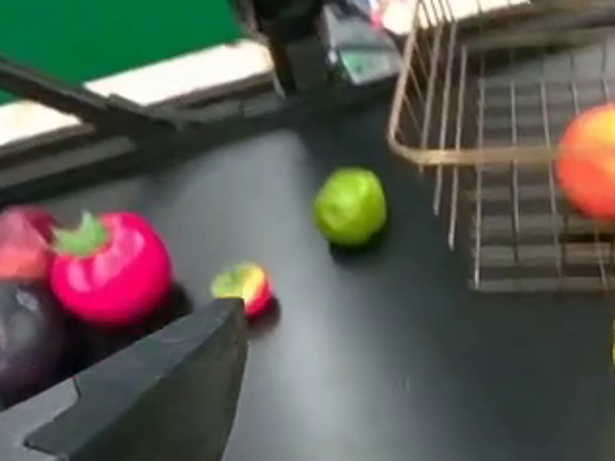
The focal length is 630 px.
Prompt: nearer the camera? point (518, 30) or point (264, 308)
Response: Point (264, 308)

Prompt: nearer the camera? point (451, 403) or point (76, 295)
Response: Point (451, 403)

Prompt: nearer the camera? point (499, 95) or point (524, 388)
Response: Point (524, 388)

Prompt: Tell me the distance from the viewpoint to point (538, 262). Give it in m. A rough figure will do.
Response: 0.38 metres

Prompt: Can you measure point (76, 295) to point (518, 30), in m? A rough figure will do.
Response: 0.43 metres

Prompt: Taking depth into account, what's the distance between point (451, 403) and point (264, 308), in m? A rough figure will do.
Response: 0.14 metres

